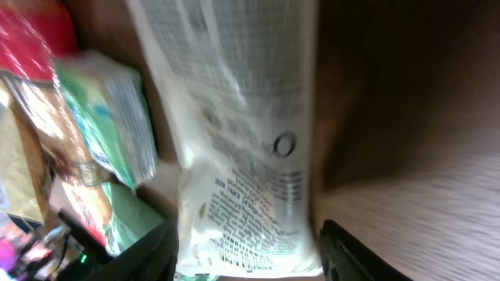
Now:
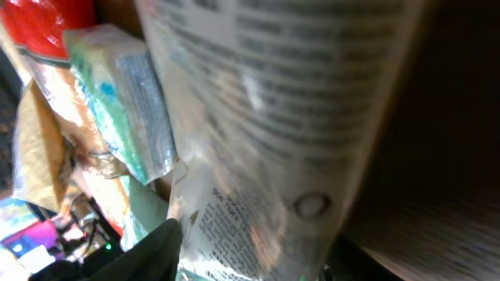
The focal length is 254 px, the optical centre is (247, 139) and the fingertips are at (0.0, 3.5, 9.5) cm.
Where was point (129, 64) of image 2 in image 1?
[118, 87]
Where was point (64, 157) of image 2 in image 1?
[45, 169]
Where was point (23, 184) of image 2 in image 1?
[4, 198]
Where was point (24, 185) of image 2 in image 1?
[6, 199]
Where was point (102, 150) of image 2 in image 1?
[85, 159]
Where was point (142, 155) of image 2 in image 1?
[129, 162]
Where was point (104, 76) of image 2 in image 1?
[98, 98]
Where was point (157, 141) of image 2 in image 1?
[142, 150]
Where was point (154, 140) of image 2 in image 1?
[139, 148]
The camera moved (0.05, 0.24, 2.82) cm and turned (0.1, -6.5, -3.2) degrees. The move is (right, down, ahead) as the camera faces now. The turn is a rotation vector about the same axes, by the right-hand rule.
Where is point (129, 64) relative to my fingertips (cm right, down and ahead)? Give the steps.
Match in image 1: (118, 87)
Lens distortion: small
Without the rotation = (118, 87) rotated by (-0.1, 6.5, 3.2) degrees = (155, 84)
Disparity in x = 155 - 129 = 26 px
Pixels from centre = 155 - 247 = -92 px
Depth = (focal length * move right - pixels from centre * move ahead) / disparity = (254 * 0.05 - (-92) * 2.82) / 26 = (12.7 - (-259.44)) / 26 = 272.14 / 26 = 10.5 cm
Right of the camera = (x - centre x) * depth / focal length = (129 - 247) * 10.5 / 254 = -4.9 cm
Down from the camera = (y - centre y) * depth / focal length = (64 - 139) * 10.5 / 254 = -3.1 cm
From the fingertips = (right, down, depth) - fingertips = (-4.9, -3.1, 10.5) - (0.0, 3.5, 9.5) = (-4.9, -6.6, 1.0) cm
Would closing now pinch that exact spot? no
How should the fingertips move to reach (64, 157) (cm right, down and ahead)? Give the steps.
Match in image 1: (45, 169)
Lens distortion: small
Without the rotation = (45, 169) rotated by (-0.1, 6.5, 3.2) degrees = (87, 157)
Disparity in x = 87 - 64 = 23 px
Pixels from centre = 87 - 247 = -160 px
Depth = (focal length * move right - pixels from centre * move ahead) / disparity = (254 * 0.05 - (-160) * 2.82) / 23 = (12.7 - (-451.2)) / 23 = 463.9 / 23 = 20.2 cm
Right of the camera = (x - centre x) * depth / focal length = (64 - 247) * 20.2 / 254 = -14.6 cm
Down from the camera = (y - centre y) * depth / focal length = (157 - 139) * 20.2 / 254 = 1.4 cm
From the fingertips = (right, down, depth) - fingertips = (-14.6, 1.4, 20.2) - (0.0, 3.5, 9.5) = (-14.6, -2.1, 10.7) cm
Would closing now pinch that exact spot? no
